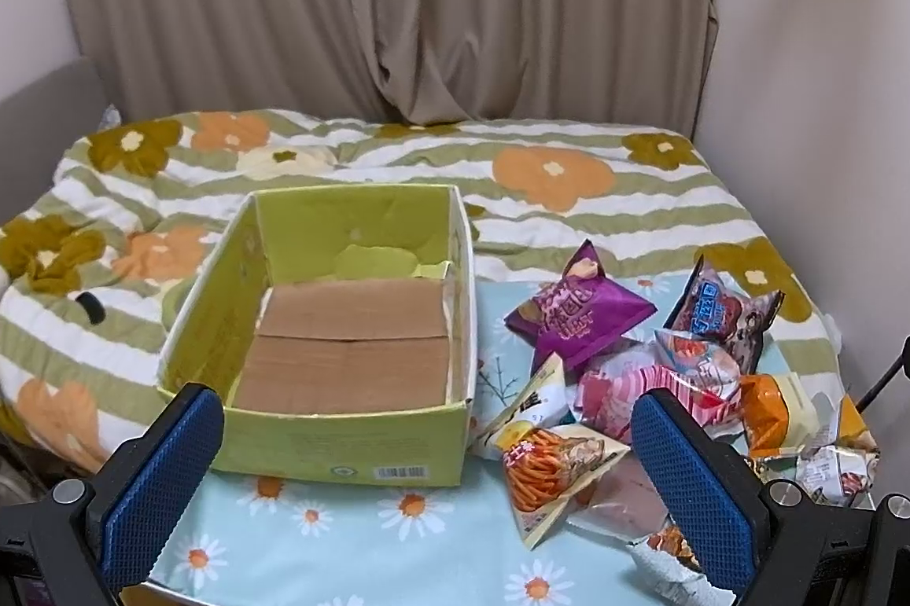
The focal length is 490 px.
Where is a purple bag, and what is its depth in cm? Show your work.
Position in the image: (576, 314)
Edges: (532, 360), (615, 281)
Size in pixels = √((615 − 532)² + (360 − 281)²) = 115 px
Actual size ≈ 11.2 cm
Distance = focal length × actual size / size in pixels = 490 × 11.2 / 115 = 47.7 cm
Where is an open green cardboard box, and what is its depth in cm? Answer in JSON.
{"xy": [344, 447], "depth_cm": 33.5}
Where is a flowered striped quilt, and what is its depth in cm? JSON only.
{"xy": [548, 180], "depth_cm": 111.5}
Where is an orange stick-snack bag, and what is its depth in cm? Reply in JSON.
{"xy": [552, 467], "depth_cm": 32.1}
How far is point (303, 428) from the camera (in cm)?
32.0
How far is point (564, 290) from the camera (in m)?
0.453
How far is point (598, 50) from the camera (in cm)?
140.9
